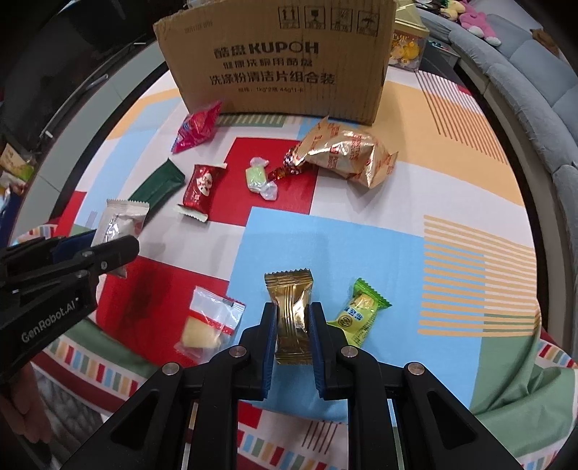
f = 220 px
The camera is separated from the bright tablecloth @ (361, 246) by 16.8 centimetres.
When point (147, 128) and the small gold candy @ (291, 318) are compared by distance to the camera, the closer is the small gold candy @ (291, 318).
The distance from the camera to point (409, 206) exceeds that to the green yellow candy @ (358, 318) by 3.9 centimetres.
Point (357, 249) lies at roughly 16.7 centimetres from the camera.
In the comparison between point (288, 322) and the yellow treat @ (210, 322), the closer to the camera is point (288, 322).
